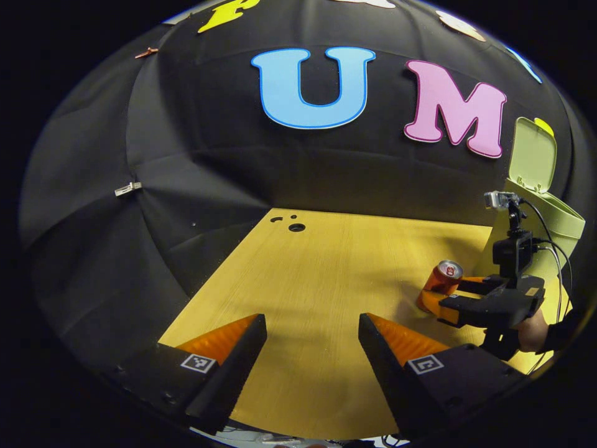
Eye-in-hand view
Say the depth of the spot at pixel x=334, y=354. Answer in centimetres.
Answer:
24.4
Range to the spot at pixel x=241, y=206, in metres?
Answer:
0.710
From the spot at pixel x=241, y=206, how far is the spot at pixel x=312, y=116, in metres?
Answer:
0.430
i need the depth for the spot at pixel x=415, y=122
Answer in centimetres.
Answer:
41.3
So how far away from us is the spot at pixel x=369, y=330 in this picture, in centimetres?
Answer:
12.0
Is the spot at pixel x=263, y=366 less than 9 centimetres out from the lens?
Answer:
Nope
